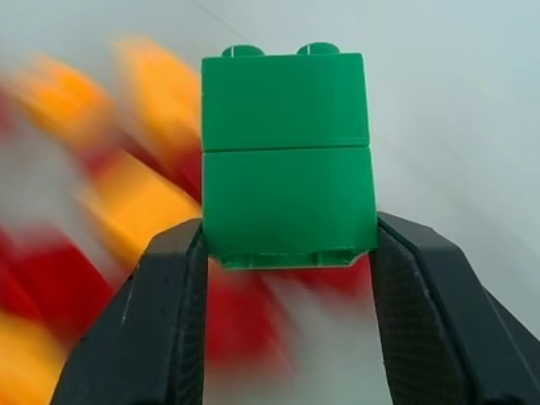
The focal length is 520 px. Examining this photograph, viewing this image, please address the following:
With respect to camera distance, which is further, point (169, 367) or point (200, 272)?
point (200, 272)

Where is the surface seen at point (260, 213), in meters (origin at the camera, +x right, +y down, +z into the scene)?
(-0.002, 0.002, 0.092)

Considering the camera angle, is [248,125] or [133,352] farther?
[248,125]

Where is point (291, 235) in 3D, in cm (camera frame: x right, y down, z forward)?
(0.4, 0.6, 9.1)

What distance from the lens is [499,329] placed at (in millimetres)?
64

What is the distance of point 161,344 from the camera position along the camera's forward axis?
0.203 feet

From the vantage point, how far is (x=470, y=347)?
6.1 centimetres

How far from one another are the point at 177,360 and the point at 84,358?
0.011m

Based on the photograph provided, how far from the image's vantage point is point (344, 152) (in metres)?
0.095

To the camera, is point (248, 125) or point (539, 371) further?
point (248, 125)

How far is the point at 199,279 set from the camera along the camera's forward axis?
0.264 feet

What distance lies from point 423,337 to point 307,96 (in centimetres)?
4.8

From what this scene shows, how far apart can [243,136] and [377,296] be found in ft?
0.126

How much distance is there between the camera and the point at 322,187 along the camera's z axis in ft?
0.305

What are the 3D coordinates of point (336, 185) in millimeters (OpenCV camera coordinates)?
(12, -3, 93)

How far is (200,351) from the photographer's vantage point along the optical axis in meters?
0.079

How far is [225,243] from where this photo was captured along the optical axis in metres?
0.091

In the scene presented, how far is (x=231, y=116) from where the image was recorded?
96mm

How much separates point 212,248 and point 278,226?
0.48 inches

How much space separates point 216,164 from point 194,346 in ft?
0.116
